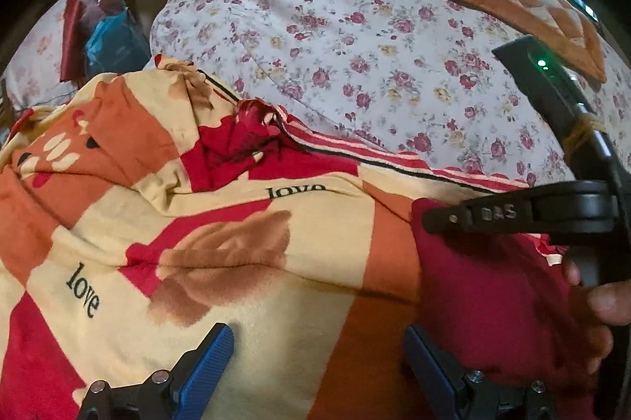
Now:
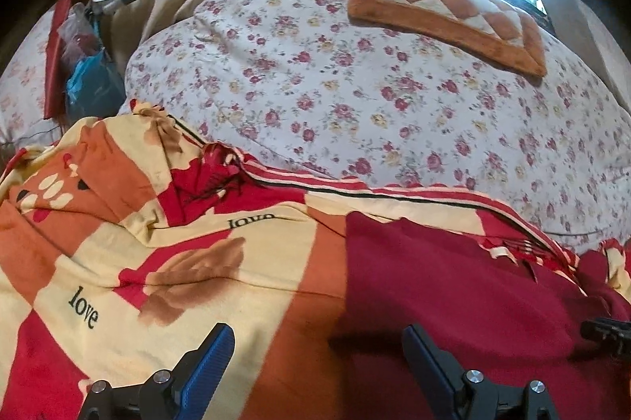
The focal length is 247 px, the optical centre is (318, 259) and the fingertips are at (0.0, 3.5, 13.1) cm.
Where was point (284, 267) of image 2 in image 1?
[341, 255]
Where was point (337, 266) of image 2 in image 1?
[403, 258]
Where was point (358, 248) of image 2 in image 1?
[426, 237]
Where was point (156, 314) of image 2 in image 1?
[171, 307]
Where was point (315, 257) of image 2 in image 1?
[376, 244]
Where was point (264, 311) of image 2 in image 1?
[319, 316]
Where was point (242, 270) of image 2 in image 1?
[289, 256]
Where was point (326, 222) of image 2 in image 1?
[385, 201]
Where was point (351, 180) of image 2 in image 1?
[409, 156]
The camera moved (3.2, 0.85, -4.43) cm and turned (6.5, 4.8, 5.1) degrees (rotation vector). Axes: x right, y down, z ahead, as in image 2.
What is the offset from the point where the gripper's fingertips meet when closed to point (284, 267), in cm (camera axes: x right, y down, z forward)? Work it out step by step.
In image 1: (341, 255)
Lens distortion: small
With the camera's turn undone = (341, 255) rotated by (-6.5, -4.8, -5.1) degrees = (321, 282)
Disparity in x = 321 − 284 = 37 px
Pixels from centre = 321 − 318 = 3 px
Depth = (focal length × move right − pixels from centre × move ahead) ÷ disparity = (247 × 3.2 − 3 × (-4.43)) ÷ 37 = (790.4 − (-13.29)) ÷ 37 = 803.69 ÷ 37 = 21.7 cm
Right of the camera = (x − centre x) × depth ÷ focal length = (284 − 318) × 21.7 ÷ 247 = -3.0 cm
Down from the camera = (y − centre y) × depth ÷ focal length = (267 − 259) × 21.7 ÷ 247 = 0.7 cm
From the fingertips = (right, down, depth) − fingertips = (-3.0, 0.7, 21.7) − (0.0, 3.5, 13.1) = (-3.0, -2.8, 8.6) cm
Would the fingertips close on that exact spot? no
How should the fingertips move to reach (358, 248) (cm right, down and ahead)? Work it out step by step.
In image 1: (426, 237)
Lens distortion: too large to triangulate
Depth ≈ 20.8 cm
Right of the camera = (x − centre x) × depth ÷ focal length = (358 − 318) × 20.8 ÷ 247 = 3.4 cm
Down from the camera = (y − centre y) × depth ÷ focal length = (248 − 259) × 20.8 ÷ 247 = -0.9 cm
From the fingertips = (right, down, depth) − fingertips = (3.4, -0.9, 20.8) − (0.0, 3.5, 13.1) = (3.4, -4.4, 7.7) cm
Would the fingertips close on that exact spot? no
